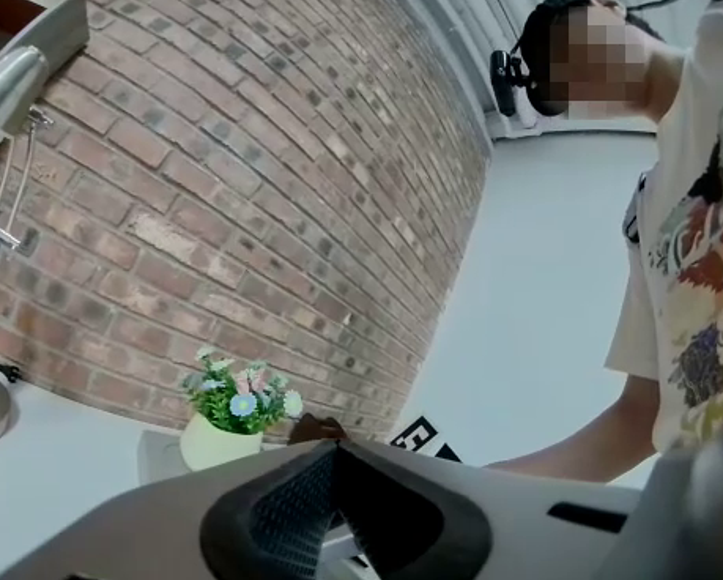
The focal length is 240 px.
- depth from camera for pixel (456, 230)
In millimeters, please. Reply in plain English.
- From the viewpoint of this photo, pixel (456, 230) is 1086 mm away.
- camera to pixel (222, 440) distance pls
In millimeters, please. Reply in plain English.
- The camera sees pixel (222, 440) at a depth of 256 mm.
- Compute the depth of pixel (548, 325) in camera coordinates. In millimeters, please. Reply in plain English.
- As far as I can tell, pixel (548, 325) is 825 mm from the camera.
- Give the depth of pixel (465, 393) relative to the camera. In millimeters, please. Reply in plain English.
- In this image, the depth of pixel (465, 393) is roughly 871 mm.
